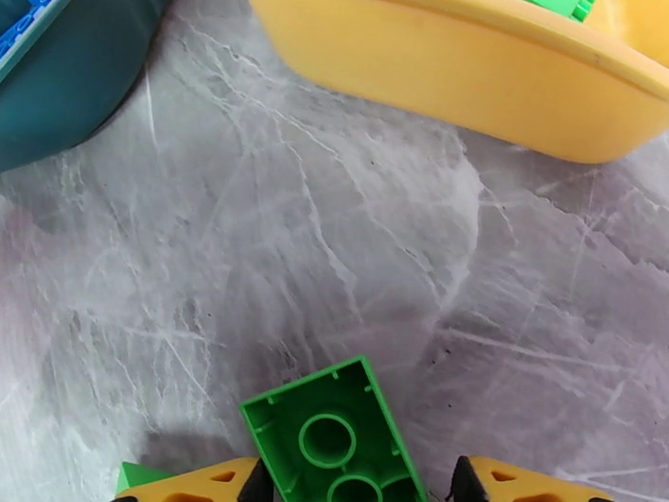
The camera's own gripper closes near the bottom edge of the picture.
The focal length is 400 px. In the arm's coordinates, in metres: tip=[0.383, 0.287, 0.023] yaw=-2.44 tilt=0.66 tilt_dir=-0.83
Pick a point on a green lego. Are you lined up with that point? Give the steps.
Green lego: pixel (349, 461)
Going straight down, the gripper lands at: (368, 475)
Error right in the picture ≈ -0.004 m
Error up in the picture ≈ 0.006 m
Picture right, in the arm's axes = (cos(yaw), sin(yaw)) = (cos(-2.44), sin(-2.44)) = (-0.764, -0.645)
Picture up, in the arm's axes = (-sin(yaw), cos(yaw)) = (0.645, -0.764)
Move = error right × picture right + error up × picture up = -0.004 × (-0.764, -0.645) + 0.006 × (0.645, -0.764) = (0.007, -0.002) m
Target = tip + move = (0.383, 0.287) + (0.007, -0.002) = (0.390, 0.285) m
Distance to move = √(0.007² + (-0.002)²) = 0.007 m
Lined up (within 0.02 m)? 0.007 < 0.02, so yes
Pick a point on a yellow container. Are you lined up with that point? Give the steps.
Yellow container: pixel (501, 91)
Going straight down, the gripper lands at: (368, 475)
Error right in the picture ≈ 0.033 m
Error up in the picture ≈ 0.090 m
Picture right, in the arm's axes = (cos(yaw), sin(yaw)) = (cos(-2.44), sin(-2.44)) = (-0.764, -0.645)
Picture up, in the arm's axes = (-sin(yaw), cos(yaw)) = (0.645, -0.764)
Move = error right × picture right + error up × picture up = 0.033 × (-0.764, -0.645) + 0.090 × (0.645, -0.764) = (0.033, -0.090) m
Target = tip + move = (0.383, 0.287) + (0.033, -0.090) = (0.416, 0.197) m
Distance to move = √(0.033² + (-0.090)²) = 0.096 m
Lined up (within 0.02 m)? 0.096 ≥ 0.02, so no
